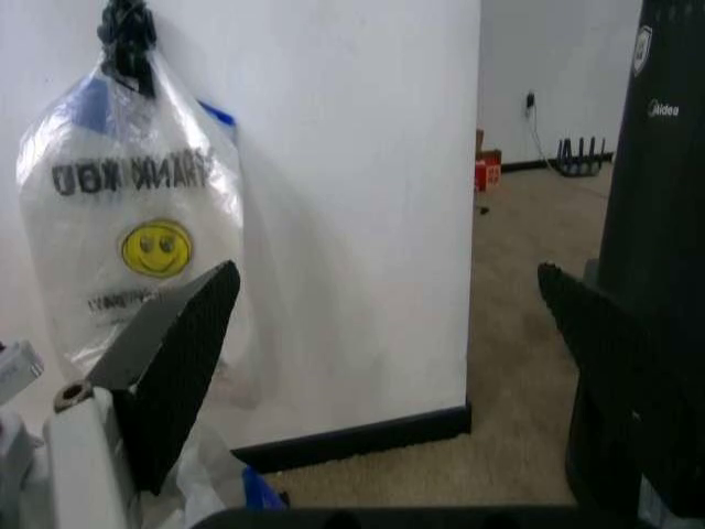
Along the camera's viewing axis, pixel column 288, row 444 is 0.686 m out.
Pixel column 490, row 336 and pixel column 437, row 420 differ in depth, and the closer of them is pixel column 437, row 420.
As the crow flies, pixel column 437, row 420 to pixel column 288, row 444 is 0.299 m.
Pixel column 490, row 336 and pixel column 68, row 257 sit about 0.979 m from each other.
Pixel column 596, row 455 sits 0.553 m from the camera.
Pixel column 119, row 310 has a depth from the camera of 0.541 m.
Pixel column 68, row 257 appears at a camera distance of 0.510 m.
